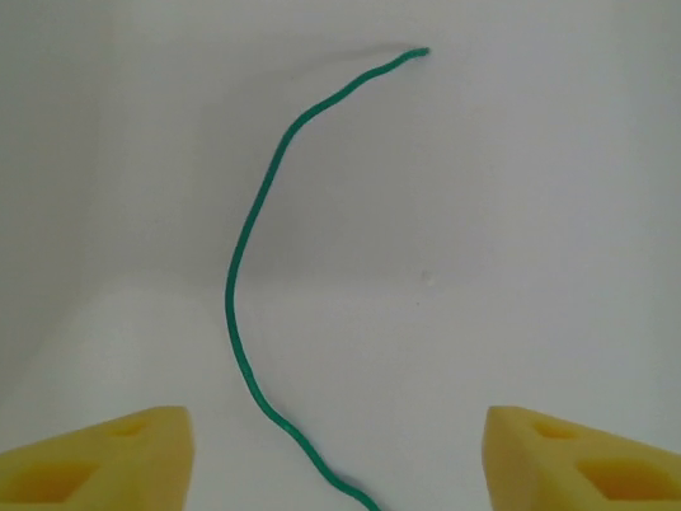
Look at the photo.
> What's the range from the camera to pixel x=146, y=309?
Approx. 17.8 centimetres
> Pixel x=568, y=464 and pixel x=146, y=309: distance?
Approx. 14.9 centimetres
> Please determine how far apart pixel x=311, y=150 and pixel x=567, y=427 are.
Approx. 13.9 centimetres
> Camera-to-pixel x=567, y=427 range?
Approx. 8.1 centimetres
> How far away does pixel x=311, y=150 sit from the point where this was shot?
Approx. 19.2 centimetres
